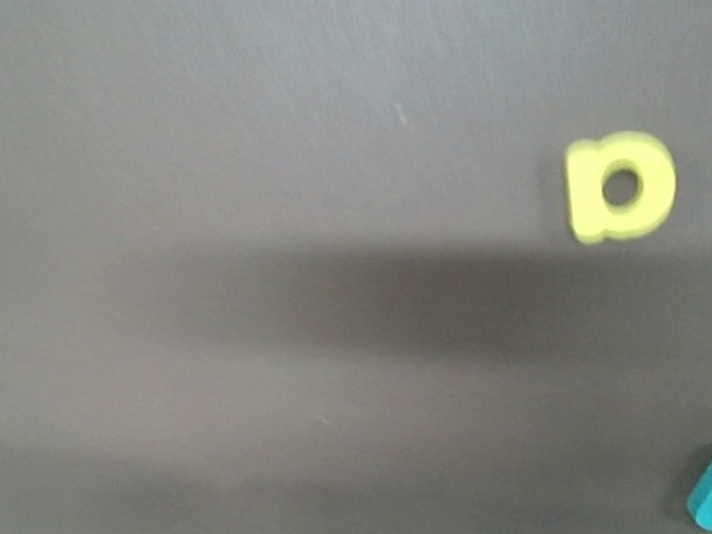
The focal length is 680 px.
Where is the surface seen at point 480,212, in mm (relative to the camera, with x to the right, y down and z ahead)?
(33, -14, 189)

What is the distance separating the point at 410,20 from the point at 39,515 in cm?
19.8

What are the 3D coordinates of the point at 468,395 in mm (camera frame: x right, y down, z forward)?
(33, 38, 199)

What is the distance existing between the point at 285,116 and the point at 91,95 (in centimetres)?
5.7

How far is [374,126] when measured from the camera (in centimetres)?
18.8

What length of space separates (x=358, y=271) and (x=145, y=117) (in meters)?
0.07

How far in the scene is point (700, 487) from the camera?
0.642ft

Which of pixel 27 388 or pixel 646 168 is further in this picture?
pixel 27 388

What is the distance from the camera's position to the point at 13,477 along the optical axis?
218 mm

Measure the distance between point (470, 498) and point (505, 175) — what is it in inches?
3.79

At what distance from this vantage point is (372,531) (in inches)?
8.24

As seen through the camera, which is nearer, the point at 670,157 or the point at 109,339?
the point at 670,157

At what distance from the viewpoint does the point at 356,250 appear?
19.4 cm

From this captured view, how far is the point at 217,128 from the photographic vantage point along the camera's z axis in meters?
0.19

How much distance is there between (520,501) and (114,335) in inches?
5.30

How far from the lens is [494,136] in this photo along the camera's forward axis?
18.5 cm

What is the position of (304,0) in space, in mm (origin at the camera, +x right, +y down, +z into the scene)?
(-14, -70, 183)

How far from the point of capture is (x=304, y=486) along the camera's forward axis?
0.21 meters

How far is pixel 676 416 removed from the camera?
195mm

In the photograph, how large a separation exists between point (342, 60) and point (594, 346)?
0.342 ft
